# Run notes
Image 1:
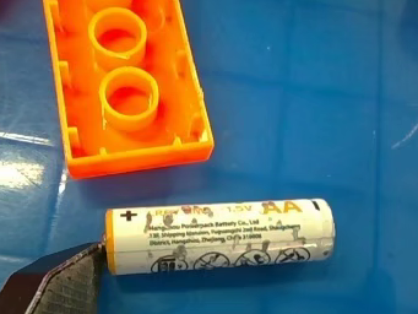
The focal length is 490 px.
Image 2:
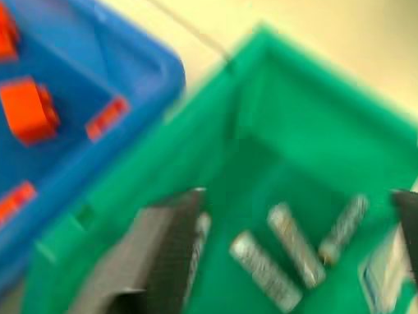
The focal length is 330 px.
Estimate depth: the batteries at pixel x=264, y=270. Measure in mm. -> 195 mm
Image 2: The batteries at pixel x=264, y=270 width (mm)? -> 17 mm
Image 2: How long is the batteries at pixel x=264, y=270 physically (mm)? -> 53 mm
